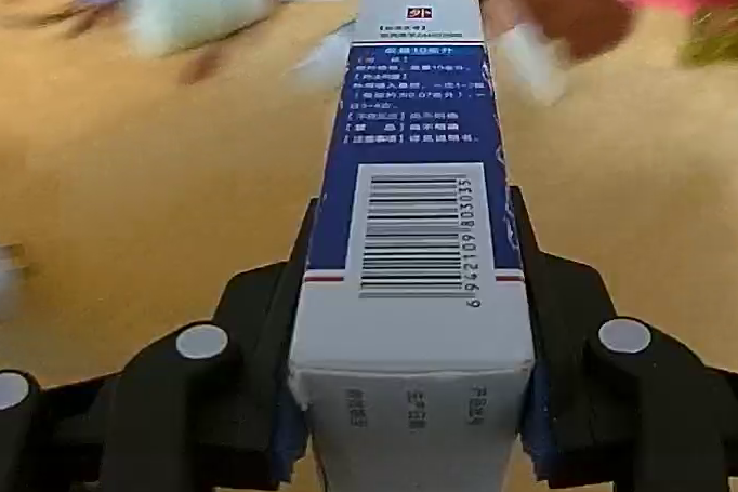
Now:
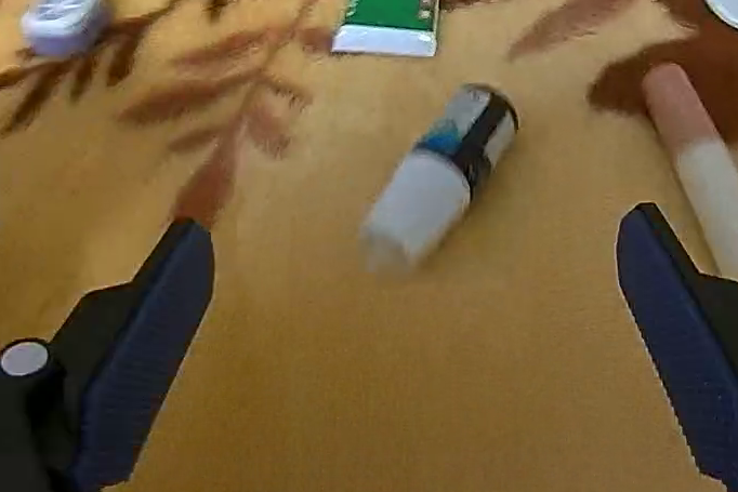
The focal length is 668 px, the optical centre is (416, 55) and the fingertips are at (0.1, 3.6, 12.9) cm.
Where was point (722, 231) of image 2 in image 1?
[521, 77]
